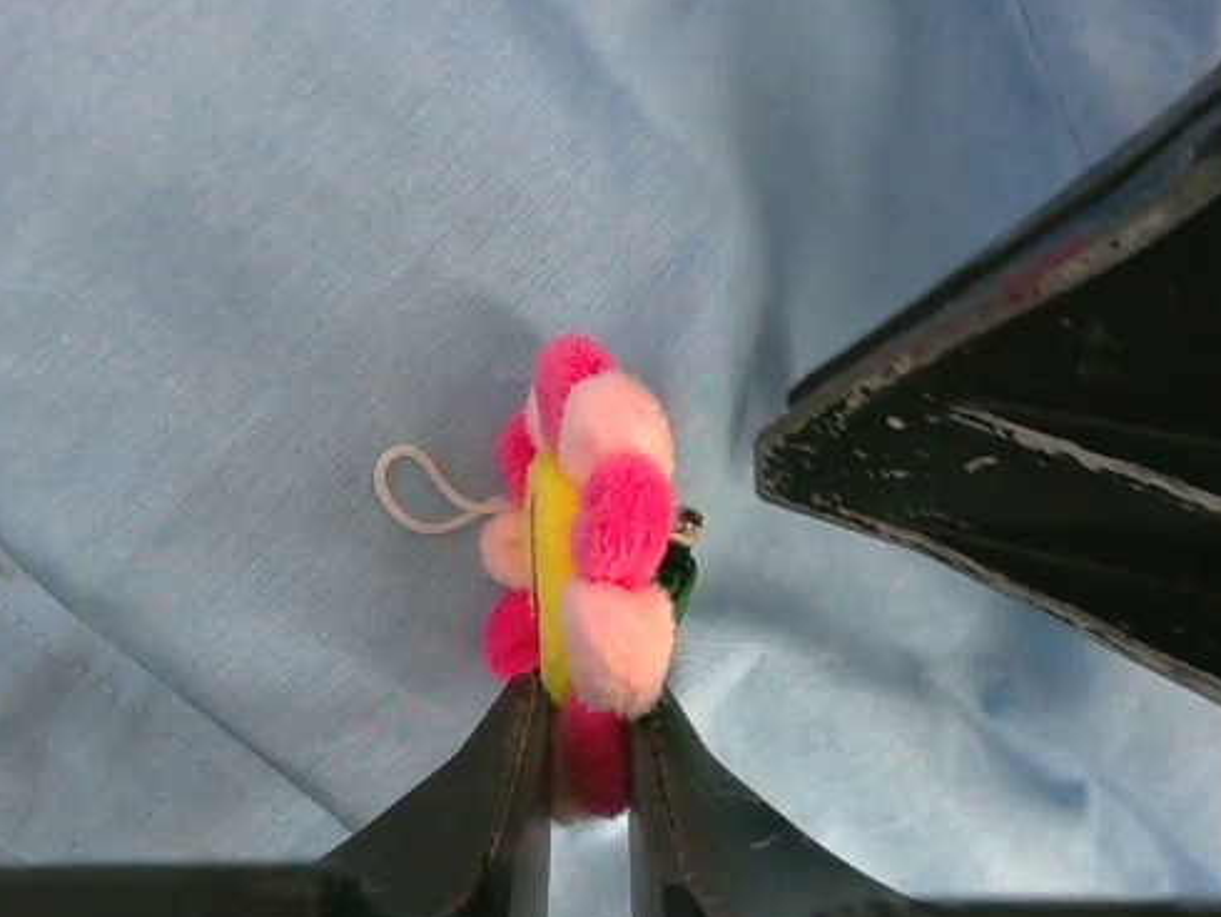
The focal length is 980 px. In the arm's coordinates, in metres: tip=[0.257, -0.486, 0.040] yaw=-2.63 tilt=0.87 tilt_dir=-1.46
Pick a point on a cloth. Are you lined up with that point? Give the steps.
Cloth: pixel (140, 250)
Going straight down, the gripper lands at: (551, 681)
Offset right in the picture ≈ -0.060 m
Offset up in the picture ≈ 0.065 m
Picture right, in the arm's axes = (cos(yaw), sin(yaw)) = (cos(-2.63), sin(-2.63)) = (-0.872, -0.490)
Picture up, in the arm's axes = (-sin(yaw), cos(yaw)) = (0.490, -0.872)
Move = offset right · picture right + offset up · picture up = -0.060 · (-0.872, -0.490) + 0.065 · (0.490, -0.872) = (0.084, -0.027) m
Goal = tip + move = (0.257, -0.486) + (0.084, -0.027) = (0.341, -0.513) m
Distance to move = √(0.084² + (-0.027)²) = 0.088 m
Lined up (within 0.02 m)? 0.088 ≥ 0.02, so no
